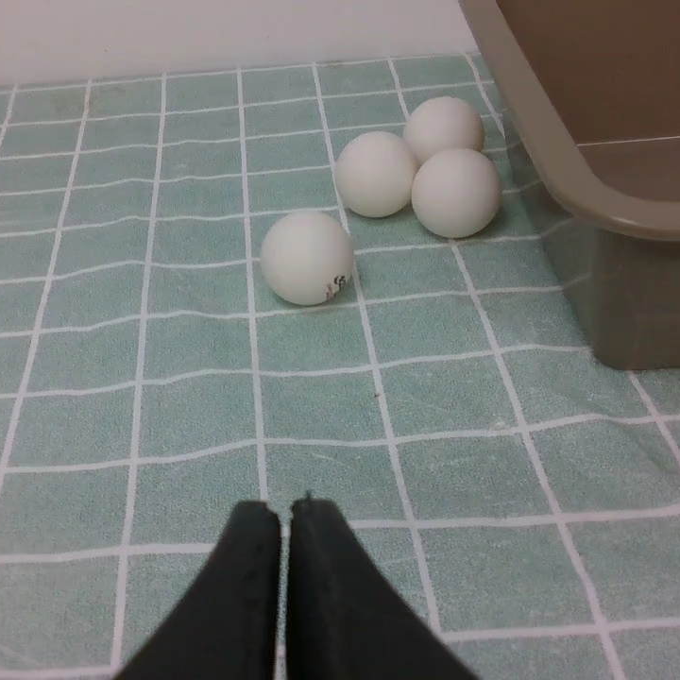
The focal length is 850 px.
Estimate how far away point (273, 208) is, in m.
0.42
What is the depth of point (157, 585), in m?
0.27
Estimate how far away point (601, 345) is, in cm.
32.0
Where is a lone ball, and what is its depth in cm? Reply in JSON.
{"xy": [307, 258], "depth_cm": 35.1}
